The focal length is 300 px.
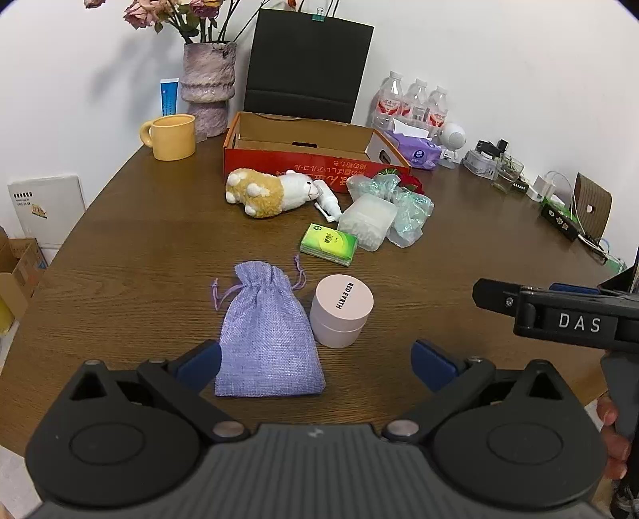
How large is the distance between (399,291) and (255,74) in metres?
0.545

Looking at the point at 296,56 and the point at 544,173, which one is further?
the point at 544,173

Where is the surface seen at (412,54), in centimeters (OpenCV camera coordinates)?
(25.8, -58.0, 62.5)

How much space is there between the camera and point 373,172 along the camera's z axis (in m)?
0.499

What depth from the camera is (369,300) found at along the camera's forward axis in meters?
0.276

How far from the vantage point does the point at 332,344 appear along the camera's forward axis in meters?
0.285

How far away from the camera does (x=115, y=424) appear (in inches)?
2.03

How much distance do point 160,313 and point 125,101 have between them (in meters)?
0.723

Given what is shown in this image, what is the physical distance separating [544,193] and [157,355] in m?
1.138

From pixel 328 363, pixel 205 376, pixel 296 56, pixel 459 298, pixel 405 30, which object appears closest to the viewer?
pixel 205 376

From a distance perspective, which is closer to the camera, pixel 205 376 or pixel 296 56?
pixel 205 376

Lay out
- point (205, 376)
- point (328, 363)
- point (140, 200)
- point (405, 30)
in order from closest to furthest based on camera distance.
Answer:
point (205, 376), point (328, 363), point (140, 200), point (405, 30)

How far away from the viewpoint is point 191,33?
0.445 meters

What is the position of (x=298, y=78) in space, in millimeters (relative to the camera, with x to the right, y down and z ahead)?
(-42, -422, 562)

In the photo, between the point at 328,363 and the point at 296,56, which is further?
the point at 296,56

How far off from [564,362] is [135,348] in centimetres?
56.0

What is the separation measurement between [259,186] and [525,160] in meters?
1.024

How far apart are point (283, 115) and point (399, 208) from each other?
375mm

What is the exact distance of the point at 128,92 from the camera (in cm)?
59.7

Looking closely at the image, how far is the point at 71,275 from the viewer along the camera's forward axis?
0.282 meters

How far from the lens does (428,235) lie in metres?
0.479

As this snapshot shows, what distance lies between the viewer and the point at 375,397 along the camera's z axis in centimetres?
25.8

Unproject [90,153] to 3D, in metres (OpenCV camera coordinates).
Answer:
(-0.716, -0.366, 0.687)
